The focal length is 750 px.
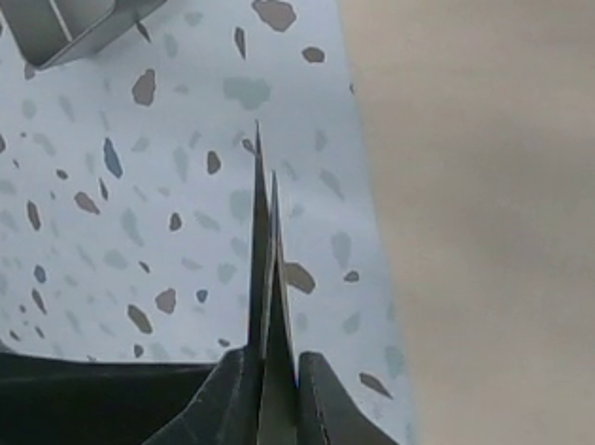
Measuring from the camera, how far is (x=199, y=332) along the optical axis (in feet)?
1.31

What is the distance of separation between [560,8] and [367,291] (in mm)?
137

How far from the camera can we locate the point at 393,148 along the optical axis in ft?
0.90

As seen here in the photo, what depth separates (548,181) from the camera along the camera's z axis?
0.24 meters

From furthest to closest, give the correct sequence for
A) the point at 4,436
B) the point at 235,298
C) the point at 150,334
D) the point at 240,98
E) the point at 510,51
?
the point at 150,334 > the point at 235,298 > the point at 240,98 > the point at 510,51 > the point at 4,436

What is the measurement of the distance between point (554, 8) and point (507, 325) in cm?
11.2

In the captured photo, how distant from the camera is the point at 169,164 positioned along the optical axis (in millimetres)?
360

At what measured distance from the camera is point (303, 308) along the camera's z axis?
341 mm

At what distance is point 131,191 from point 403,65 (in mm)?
181

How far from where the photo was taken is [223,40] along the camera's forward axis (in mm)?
309

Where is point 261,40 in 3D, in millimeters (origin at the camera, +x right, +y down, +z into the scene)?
(-14, -71, 297)

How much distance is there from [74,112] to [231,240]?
4.48 inches

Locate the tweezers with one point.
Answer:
(269, 259)

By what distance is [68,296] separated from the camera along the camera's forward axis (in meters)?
0.47

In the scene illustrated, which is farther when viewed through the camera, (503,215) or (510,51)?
(503,215)

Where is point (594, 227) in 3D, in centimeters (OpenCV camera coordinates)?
(9.4, 0.2, 23.8)

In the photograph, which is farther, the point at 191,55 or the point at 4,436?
the point at 191,55

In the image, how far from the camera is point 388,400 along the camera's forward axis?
32.9 cm
